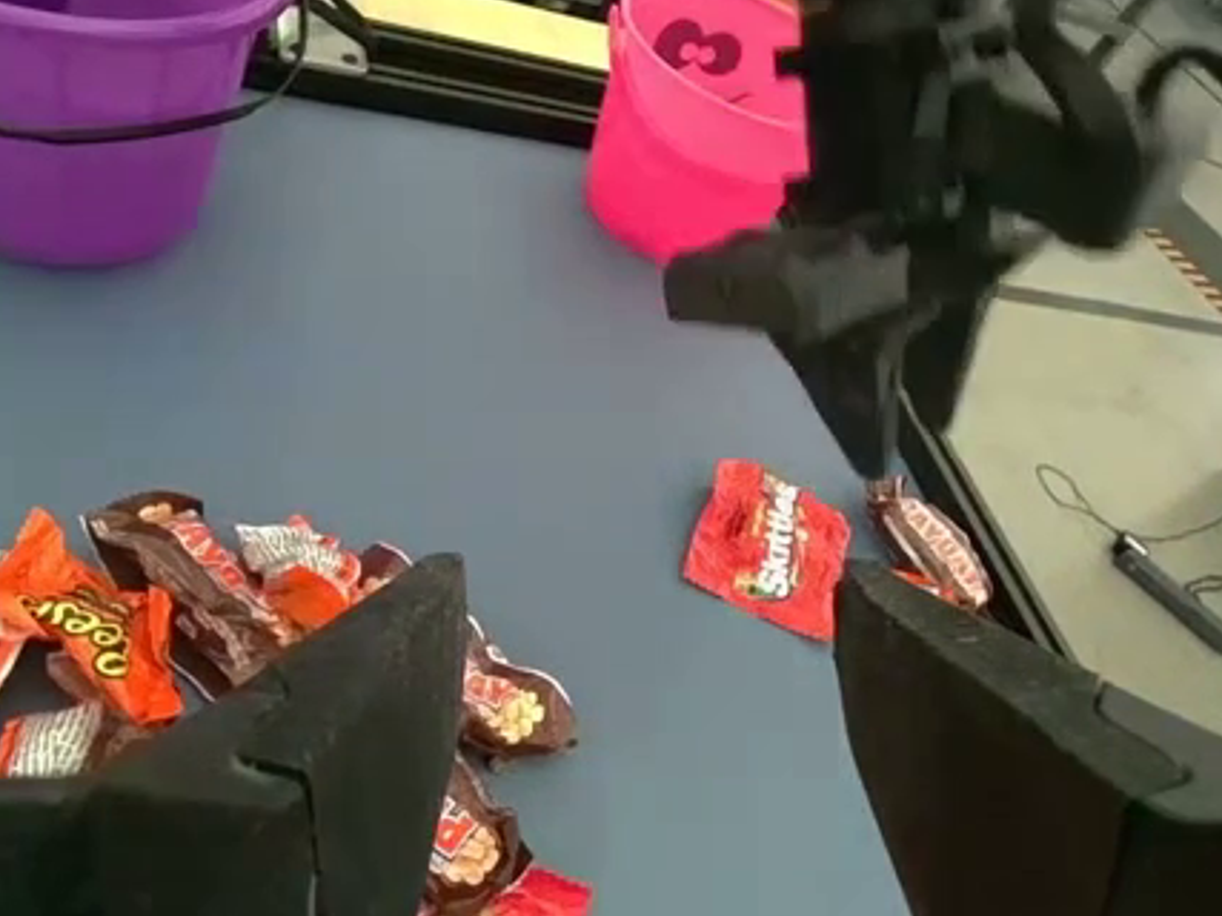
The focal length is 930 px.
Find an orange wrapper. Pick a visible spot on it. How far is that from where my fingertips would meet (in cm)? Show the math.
Where the fingertips would meet: at (660, 588), depth ~ 10.9 cm
Orange wrapper: at (52, 599), depth ~ 27.0 cm
Ahead = object depth - fingertip depth = 27.0 - 10.9 = 16.1 cm
Right of the fingertips ~ -16.3 cm
Down from the fingertips ~ 3.1 cm
Distance = sqrt(ahead**2 + right**2 + down**2) = sqrt(16.1**2 + (-16.3)**2 + 3.1**2) = 23.1 cm
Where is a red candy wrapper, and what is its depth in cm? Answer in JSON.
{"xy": [771, 539], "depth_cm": 42.0}
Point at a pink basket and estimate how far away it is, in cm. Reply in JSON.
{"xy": [699, 127], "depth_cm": 46.6}
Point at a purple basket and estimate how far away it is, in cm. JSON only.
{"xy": [58, 18], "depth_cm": 28.2}
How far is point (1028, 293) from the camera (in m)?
2.574
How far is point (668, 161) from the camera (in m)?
0.491
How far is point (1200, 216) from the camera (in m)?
3.494
